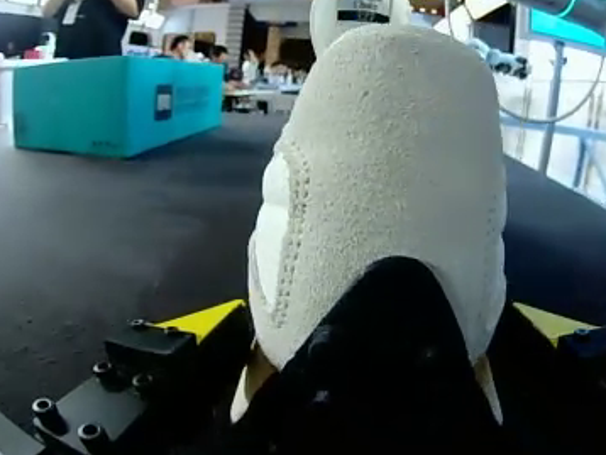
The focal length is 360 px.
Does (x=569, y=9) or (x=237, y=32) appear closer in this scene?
(x=569, y=9)

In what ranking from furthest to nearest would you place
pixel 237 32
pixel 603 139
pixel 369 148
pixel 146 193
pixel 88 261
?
pixel 237 32, pixel 603 139, pixel 146 193, pixel 88 261, pixel 369 148

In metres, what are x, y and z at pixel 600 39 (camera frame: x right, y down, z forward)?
(1.230, -0.771, 0.964)

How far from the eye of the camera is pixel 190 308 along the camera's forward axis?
0.180 meters

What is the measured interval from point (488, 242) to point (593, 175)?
3.481 m

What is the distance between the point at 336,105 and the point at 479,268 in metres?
0.043

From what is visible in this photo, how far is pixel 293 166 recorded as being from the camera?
70 millimetres

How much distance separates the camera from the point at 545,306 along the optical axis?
0.174m

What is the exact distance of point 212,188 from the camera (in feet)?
1.196

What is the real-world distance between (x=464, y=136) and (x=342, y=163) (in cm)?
2.4

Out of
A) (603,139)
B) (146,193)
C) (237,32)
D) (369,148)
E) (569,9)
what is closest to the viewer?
(369,148)

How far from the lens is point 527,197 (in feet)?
1.258

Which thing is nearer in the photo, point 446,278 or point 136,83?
point 446,278

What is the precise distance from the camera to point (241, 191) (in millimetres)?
360

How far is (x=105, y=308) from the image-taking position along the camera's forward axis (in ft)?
0.551

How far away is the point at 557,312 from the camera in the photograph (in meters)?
0.167

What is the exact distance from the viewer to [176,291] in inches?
7.59

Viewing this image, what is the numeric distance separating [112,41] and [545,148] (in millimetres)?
2085

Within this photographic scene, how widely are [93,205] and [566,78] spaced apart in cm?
449.3

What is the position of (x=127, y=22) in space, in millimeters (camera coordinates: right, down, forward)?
(-942, -947, 1432)

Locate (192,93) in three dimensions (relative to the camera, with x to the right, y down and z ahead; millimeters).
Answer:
(-213, -234, 607)

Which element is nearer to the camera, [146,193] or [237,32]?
[146,193]
